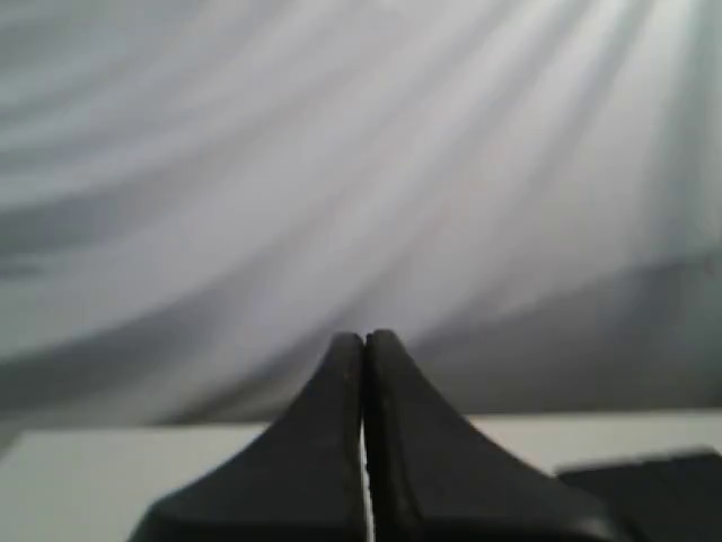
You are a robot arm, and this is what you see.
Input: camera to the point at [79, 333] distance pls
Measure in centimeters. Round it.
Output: It's roughly 100 cm from the lens.
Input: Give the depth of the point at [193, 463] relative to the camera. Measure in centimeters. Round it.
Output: Around 75 cm.
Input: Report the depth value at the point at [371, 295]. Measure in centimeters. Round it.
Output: I'd estimate 101 cm.
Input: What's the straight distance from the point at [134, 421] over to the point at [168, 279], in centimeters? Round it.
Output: Roughly 30 cm.
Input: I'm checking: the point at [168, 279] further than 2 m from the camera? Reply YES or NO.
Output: NO
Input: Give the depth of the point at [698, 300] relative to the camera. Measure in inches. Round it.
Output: Estimated at 41 in.
